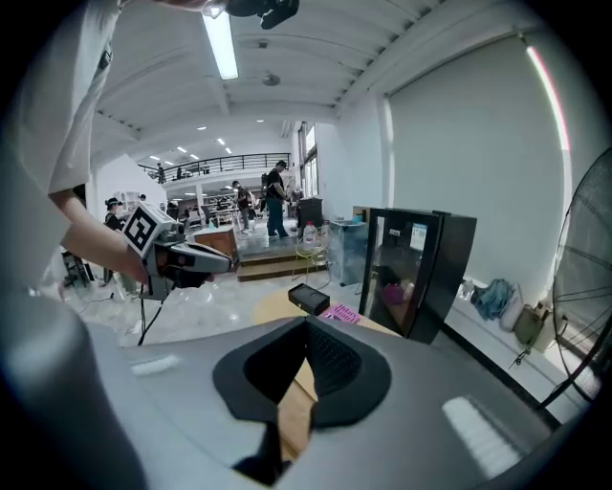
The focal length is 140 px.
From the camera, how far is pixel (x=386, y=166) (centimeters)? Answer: 152.5 cm.
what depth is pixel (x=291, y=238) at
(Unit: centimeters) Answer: 337.1 cm.
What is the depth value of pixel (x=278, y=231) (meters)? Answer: Approximately 3.321 m.
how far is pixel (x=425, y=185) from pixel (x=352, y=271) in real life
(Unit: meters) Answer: I'd say 1.321 m.
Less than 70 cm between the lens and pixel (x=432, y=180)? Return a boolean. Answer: false
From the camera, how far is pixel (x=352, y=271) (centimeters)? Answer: Close to 183.0 cm.
